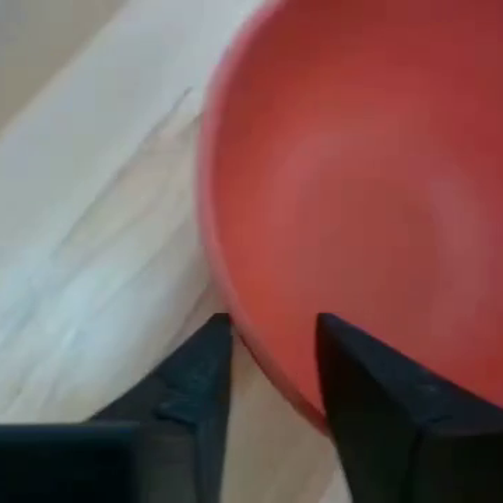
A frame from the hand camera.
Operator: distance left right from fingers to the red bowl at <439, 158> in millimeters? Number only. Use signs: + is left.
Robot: -72
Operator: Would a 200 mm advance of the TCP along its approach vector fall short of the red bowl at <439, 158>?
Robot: No.
